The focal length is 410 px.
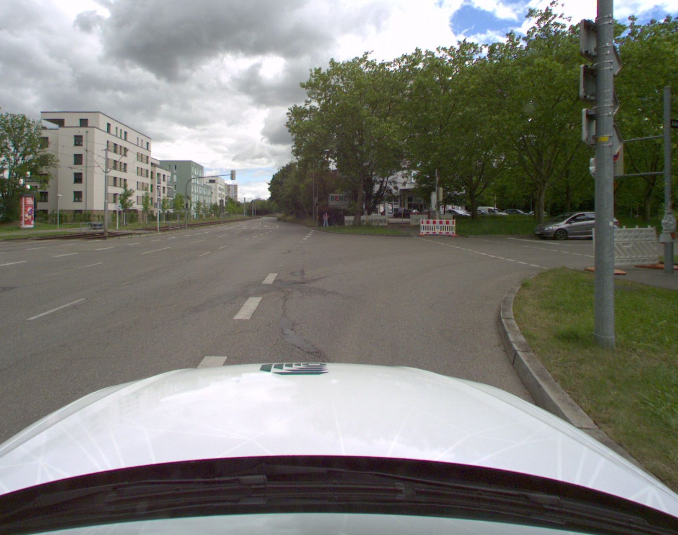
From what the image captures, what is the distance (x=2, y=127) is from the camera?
4713 centimetres

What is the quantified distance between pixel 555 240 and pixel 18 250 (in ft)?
88.5

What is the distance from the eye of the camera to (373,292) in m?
7.88

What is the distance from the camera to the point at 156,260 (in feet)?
43.1

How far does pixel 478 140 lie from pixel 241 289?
25188 mm

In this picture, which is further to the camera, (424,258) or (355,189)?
(355,189)

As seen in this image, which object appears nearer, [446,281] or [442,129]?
[446,281]

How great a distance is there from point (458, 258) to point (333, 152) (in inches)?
1028

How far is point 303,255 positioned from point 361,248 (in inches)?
135

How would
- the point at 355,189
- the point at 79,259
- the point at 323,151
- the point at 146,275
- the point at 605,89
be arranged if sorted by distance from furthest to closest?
the point at 355,189, the point at 323,151, the point at 79,259, the point at 146,275, the point at 605,89

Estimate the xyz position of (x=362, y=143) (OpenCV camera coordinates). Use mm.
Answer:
(2035, -11080, 36043)

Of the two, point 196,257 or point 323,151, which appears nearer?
point 196,257

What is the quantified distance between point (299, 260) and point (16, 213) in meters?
55.1

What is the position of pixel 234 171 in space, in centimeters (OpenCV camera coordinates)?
(-1132, -1019, 4168)

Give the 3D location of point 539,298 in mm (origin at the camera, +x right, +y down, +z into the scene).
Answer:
(3195, 437, 7202)

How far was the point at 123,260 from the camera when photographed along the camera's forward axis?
43.5ft

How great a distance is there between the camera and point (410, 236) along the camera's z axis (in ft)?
89.4

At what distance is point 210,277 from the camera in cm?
930

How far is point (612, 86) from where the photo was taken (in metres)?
4.96

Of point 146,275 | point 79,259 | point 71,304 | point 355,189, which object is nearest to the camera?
point 71,304

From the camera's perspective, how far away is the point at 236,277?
9.41 meters

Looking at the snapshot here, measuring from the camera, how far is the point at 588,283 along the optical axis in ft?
26.7

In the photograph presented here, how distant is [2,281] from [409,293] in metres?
9.44
